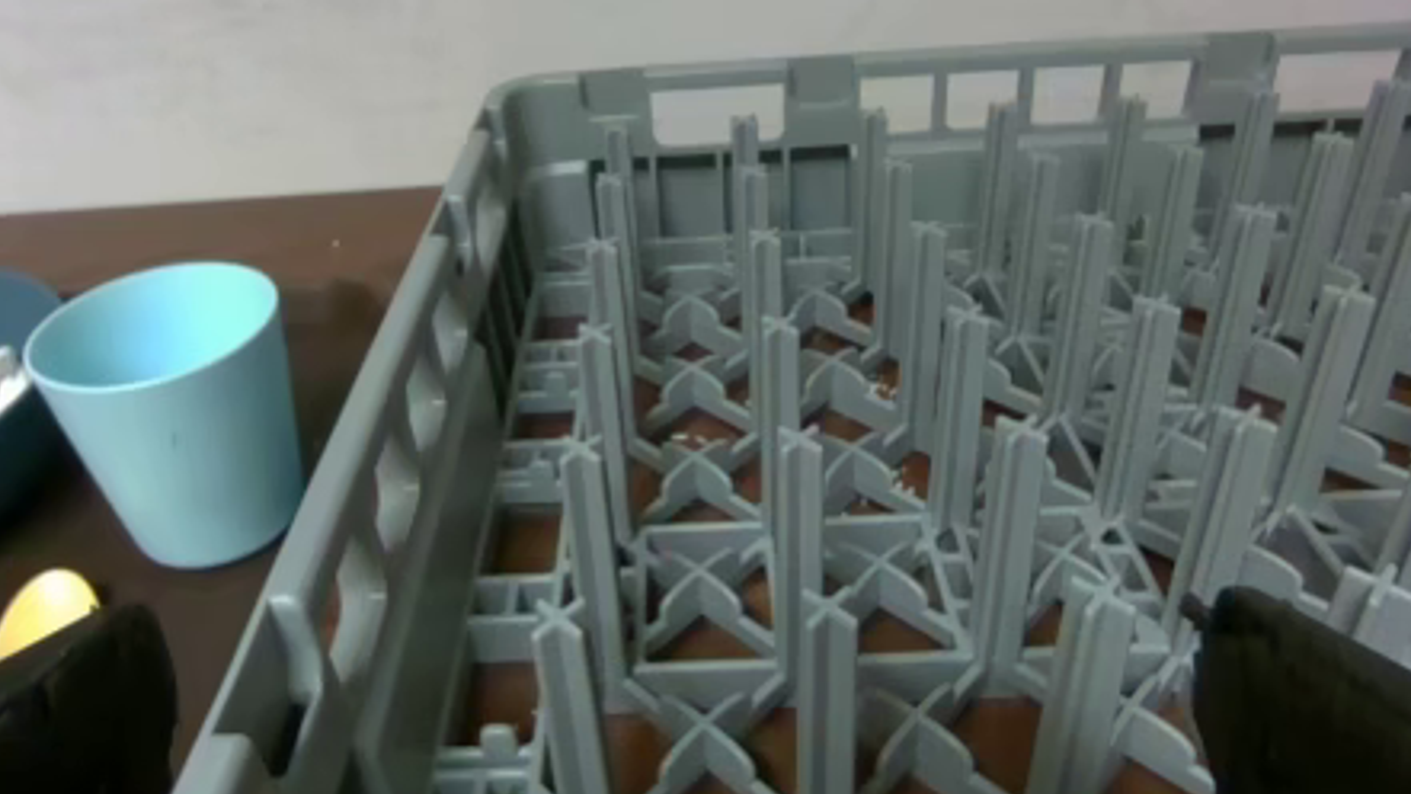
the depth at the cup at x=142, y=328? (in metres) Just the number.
0.355
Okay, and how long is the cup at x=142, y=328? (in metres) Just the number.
0.099
